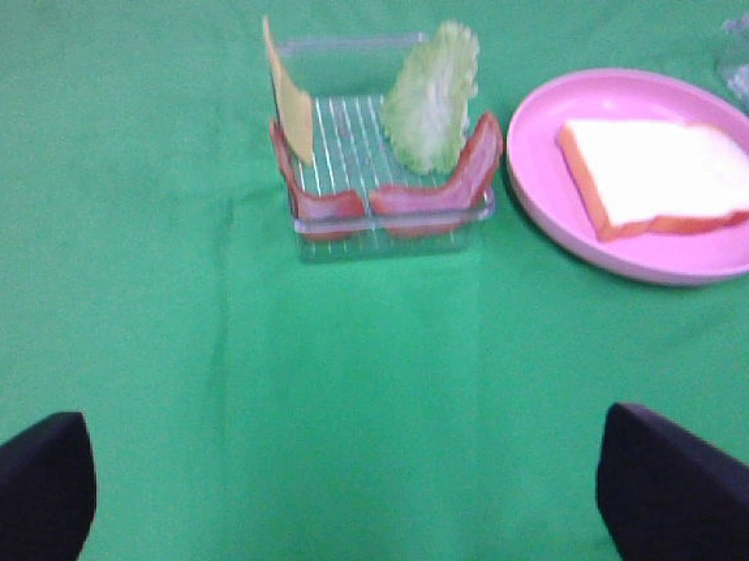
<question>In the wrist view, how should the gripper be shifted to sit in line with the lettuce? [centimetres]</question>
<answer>Right 6.3 centimeters, up 2.4 centimeters.</answer>
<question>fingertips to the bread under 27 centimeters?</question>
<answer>No.</answer>
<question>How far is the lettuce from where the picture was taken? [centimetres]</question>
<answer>47.0 centimeters.</answer>
